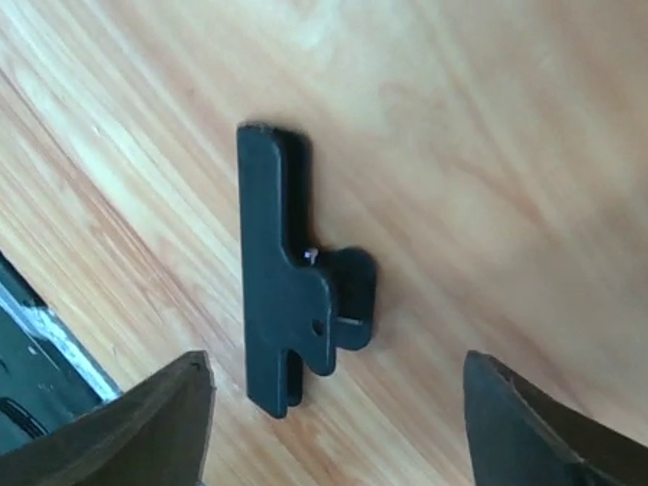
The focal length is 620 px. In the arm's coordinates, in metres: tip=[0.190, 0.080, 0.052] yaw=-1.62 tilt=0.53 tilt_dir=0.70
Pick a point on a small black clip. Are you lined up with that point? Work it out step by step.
Small black clip: pixel (310, 285)
Going straight down, the gripper lands at: (371, 288)
Gap right in the image ~ -0.015 m
Gap up in the image ~ 0.003 m
Image right, in the arm's axes = (cos(yaw), sin(yaw)) = (cos(-1.62), sin(-1.62)) = (-0.049, -0.999)
Image up, in the arm's axes = (-sin(yaw), cos(yaw)) = (0.999, -0.049)
Move = gap right * image right + gap up * image up = -0.015 * (-0.049, -0.999) + 0.003 * (0.999, -0.049) = (0.004, 0.015) m
Target = tip + move = (0.190, 0.080) + (0.004, 0.015) = (0.194, 0.095) m
Length of the move = sqrt(0.004**2 + 0.015**2) = 0.016 m
Lined up (within 0.02 m)? 0.016 < 0.02, so yes
